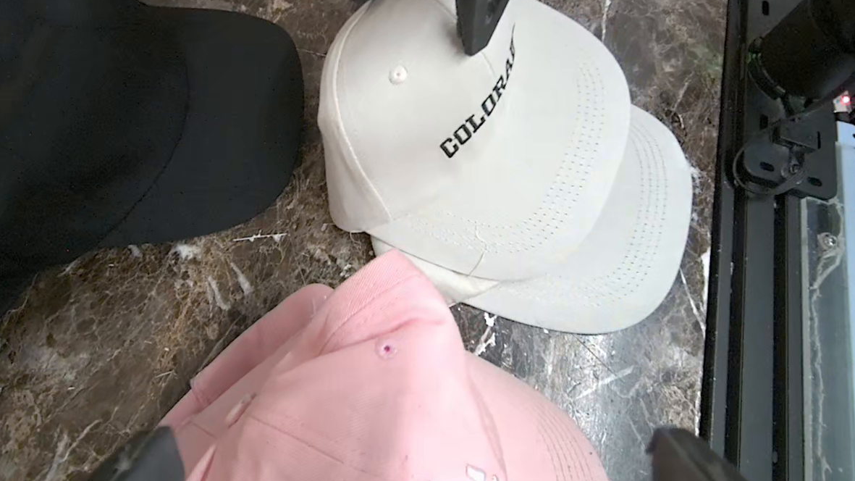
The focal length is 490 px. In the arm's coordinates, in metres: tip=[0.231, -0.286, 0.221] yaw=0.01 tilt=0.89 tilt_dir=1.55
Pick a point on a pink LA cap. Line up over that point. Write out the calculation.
Pink LA cap: pixel (390, 479)
Going straight down, the gripper lands at: (400, 429)
Gap right in the image: about -0.003 m
Gap up in the image: about -0.015 m
Image right, in the arm's axes = (cos(yaw), sin(yaw)) = (cos(0.01), sin(0.01)) = (1.000, 0.010)
Image up, in the arm's axes = (-sin(yaw), cos(yaw)) = (-0.010, 1.000)
Move = gap right * image right + gap up * image up = -0.003 * (1.000, 0.010) + (-0.015) * (-0.010, 1.000) = (-0.003, -0.015) m
Target = tip + move = (0.231, -0.286) + (-0.003, -0.015) = (0.228, -0.301) m
Length of the move = sqrt((-0.003)^2 + (-0.015)^2) = 0.015 m
Lined up to begin with (within 0.02 m)? 0.015 < 0.02, so yes
